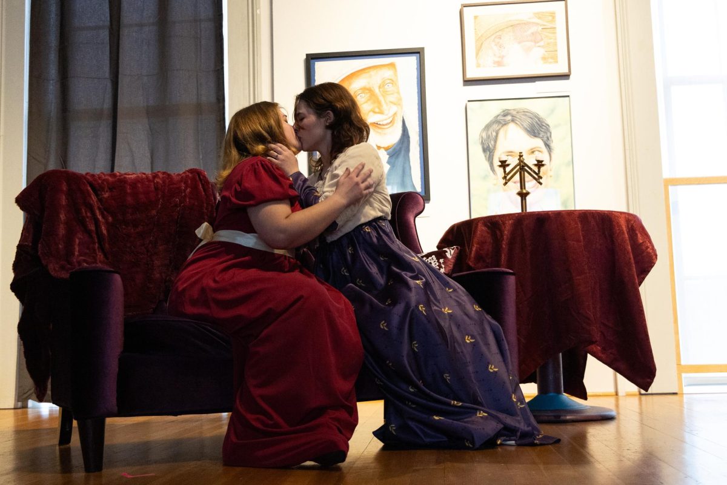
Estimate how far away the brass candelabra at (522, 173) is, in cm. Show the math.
Edges: (521, 152), (521, 212)
True span ~ 26.7 cm
Apparent span = 212 - 152 = 60 px
Focal length ~ 740 px
Depth = focal length * true span / apparent span = 740 * 26.7 / 60 = 329.3 cm
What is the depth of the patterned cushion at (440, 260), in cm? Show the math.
Edges: (420, 256), (457, 256)
True span ~ 12.6 cm
Apparent span = 457 - 420 = 37 px
Depth = focal length * true span / apparent span = 740 * 12.6 / 37 = 252.0 cm
